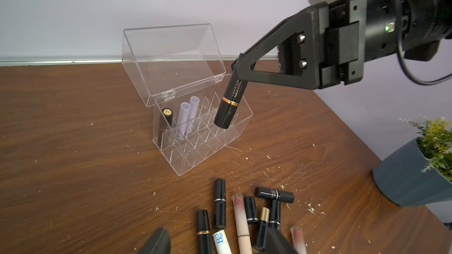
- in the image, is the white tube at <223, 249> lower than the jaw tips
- Yes.
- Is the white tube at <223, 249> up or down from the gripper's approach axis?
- The gripper should go down.
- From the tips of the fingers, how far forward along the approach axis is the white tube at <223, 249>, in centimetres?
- 9.3cm.
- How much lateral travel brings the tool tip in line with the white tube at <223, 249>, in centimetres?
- Approximately 1.1cm to the right.
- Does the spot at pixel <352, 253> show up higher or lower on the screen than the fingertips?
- The spot at pixel <352, 253> is lower in the picture.
